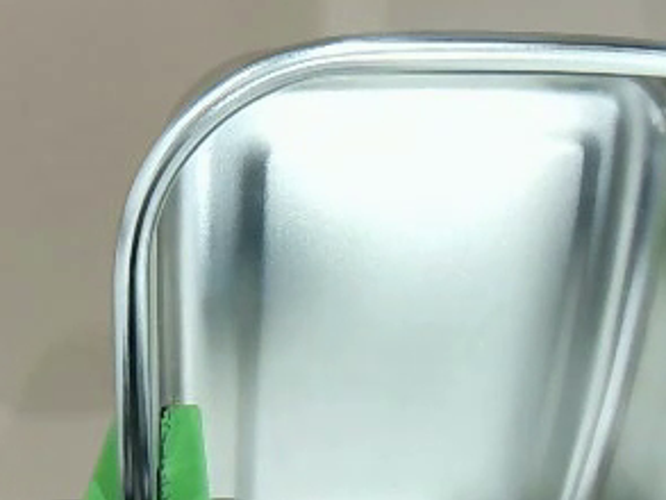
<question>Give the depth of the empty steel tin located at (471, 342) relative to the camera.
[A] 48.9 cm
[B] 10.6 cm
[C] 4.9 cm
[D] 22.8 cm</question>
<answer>D</answer>
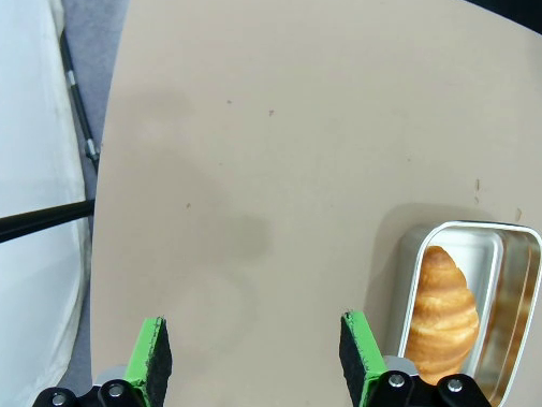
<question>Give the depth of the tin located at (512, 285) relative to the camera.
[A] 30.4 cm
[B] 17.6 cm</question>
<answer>A</answer>
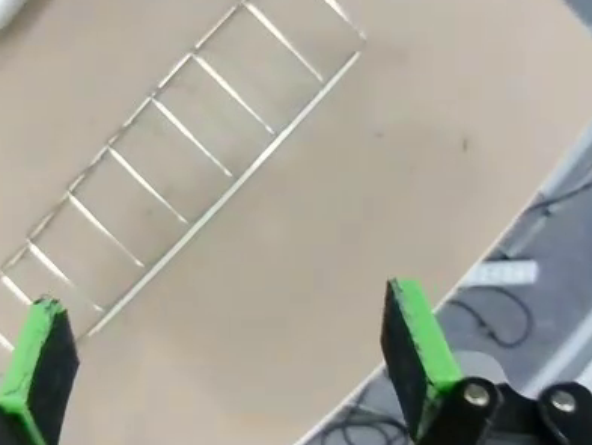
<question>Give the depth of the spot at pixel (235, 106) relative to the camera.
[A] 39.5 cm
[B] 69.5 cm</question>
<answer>A</answer>
